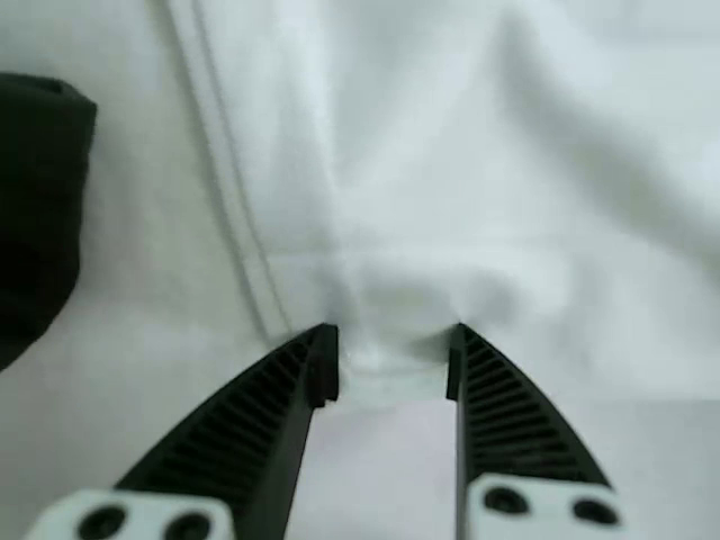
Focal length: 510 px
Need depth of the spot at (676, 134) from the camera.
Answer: 10.7 centimetres
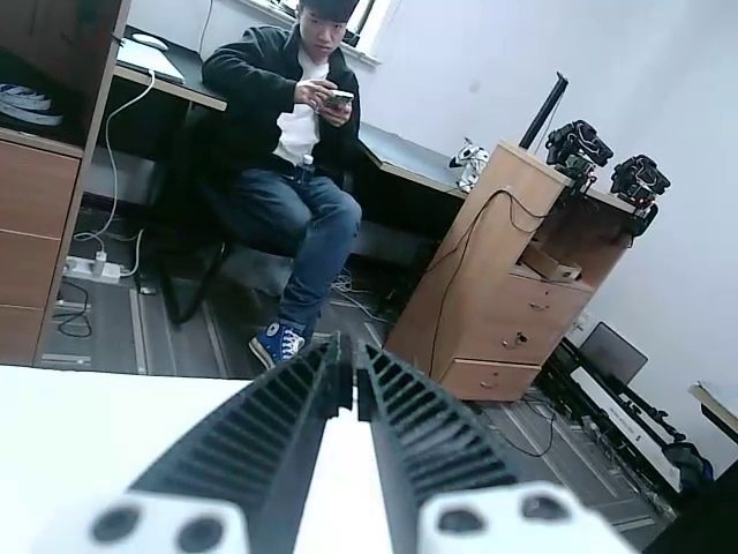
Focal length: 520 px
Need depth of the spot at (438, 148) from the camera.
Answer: 241.4 centimetres
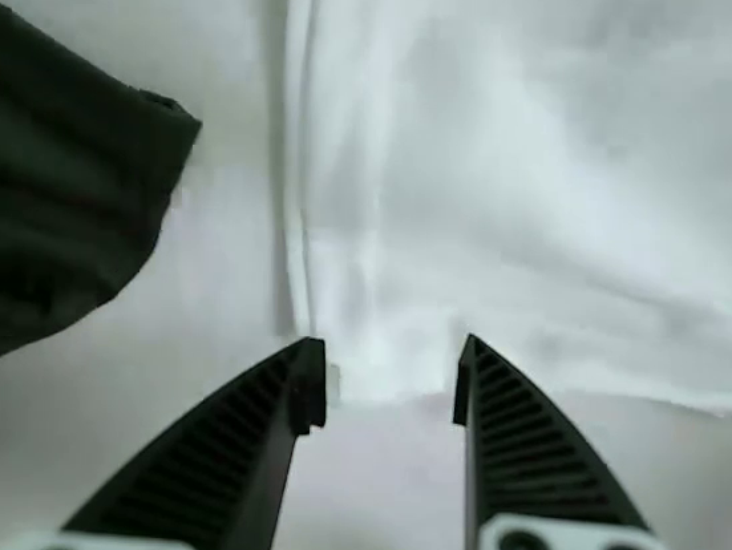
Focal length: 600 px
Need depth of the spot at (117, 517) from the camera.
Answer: 8.1 centimetres
